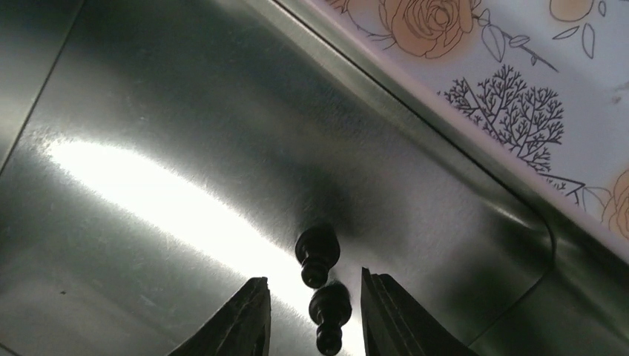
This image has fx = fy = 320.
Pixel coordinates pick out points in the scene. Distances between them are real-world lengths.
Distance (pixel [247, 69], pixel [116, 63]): 4.5 centimetres
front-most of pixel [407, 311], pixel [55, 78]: pixel [407, 311]
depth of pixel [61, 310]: 13.0 centimetres
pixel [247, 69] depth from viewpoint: 10.4 centimetres
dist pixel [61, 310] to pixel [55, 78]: 9.3 centimetres
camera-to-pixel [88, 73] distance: 10.7 centimetres
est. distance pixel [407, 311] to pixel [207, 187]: 7.8 centimetres
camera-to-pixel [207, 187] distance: 11.4 centimetres
